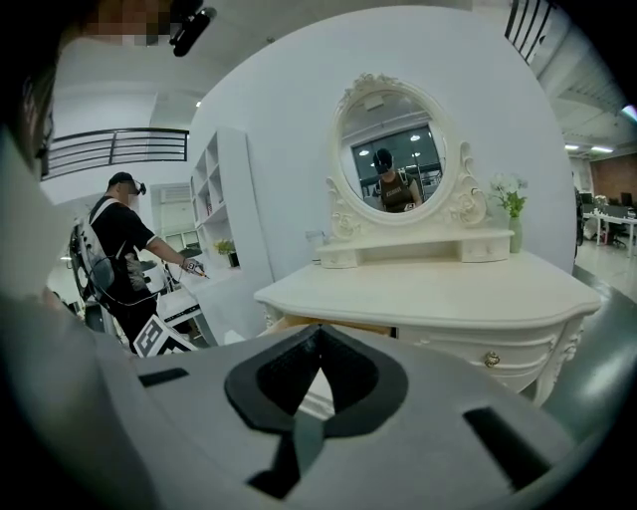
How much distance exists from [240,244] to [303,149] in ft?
2.428

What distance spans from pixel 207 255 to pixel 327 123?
1716mm

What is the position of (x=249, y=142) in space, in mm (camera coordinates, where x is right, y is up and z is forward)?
(-593, 889, 1017)

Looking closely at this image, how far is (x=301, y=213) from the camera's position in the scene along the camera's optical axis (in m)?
0.872

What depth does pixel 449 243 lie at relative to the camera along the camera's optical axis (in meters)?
0.457

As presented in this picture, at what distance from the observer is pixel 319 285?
0.497m

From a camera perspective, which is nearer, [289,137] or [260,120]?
[289,137]

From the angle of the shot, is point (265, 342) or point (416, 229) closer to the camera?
point (265, 342)

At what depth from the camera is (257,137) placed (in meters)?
0.951

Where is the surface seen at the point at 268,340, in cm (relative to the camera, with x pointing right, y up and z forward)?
(-3.2, -5.4, 8.0)

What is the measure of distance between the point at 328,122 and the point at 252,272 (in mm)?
1063

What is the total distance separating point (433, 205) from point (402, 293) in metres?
0.380

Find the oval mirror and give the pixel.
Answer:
(390,163)

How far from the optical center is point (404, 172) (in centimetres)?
54.1

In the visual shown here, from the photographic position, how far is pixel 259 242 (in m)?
1.105

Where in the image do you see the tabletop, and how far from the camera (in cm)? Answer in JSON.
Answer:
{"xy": [447, 289], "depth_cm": 28.5}

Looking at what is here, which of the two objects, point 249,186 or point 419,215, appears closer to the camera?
point 419,215

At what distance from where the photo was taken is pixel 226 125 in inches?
46.40

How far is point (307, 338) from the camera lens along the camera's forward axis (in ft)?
0.282
